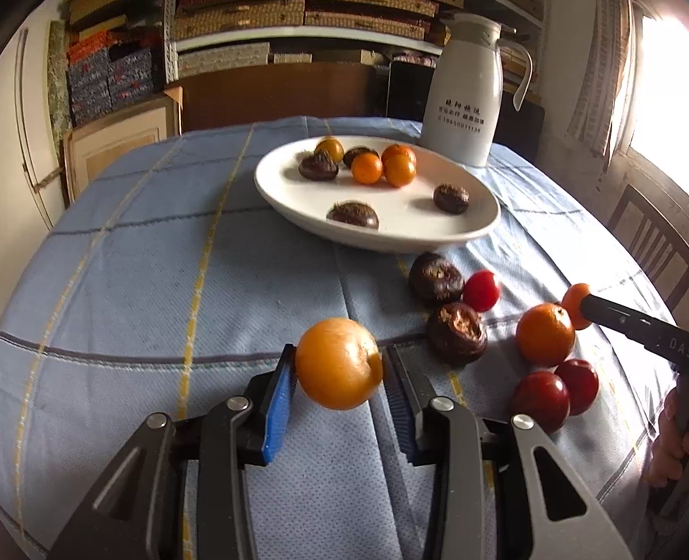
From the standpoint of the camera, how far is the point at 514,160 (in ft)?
1.620

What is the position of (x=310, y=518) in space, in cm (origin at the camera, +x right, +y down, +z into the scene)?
(-1.5, 10.9, 8.9)

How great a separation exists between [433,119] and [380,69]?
2.695 ft

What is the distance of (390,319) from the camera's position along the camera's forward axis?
17.8cm

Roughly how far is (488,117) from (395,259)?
371 mm

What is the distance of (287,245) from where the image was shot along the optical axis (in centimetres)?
22.4

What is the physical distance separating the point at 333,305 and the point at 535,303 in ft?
0.581

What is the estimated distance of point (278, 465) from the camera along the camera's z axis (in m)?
0.108

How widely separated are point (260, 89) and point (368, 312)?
112.7 cm

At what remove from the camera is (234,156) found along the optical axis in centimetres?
37.1

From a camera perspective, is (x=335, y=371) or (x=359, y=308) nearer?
(x=335, y=371)

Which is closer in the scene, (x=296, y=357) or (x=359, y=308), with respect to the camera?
(x=296, y=357)

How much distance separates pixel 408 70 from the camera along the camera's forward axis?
0.879 meters

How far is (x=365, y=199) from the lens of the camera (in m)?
0.277

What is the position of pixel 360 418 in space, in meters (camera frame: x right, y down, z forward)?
(0.008, 0.072, 0.130)

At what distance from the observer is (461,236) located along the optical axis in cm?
18.7

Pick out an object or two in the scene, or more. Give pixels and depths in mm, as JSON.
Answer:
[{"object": "yellow-orange fruit", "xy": [339, 364], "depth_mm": 100}]

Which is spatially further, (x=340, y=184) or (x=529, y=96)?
(x=529, y=96)
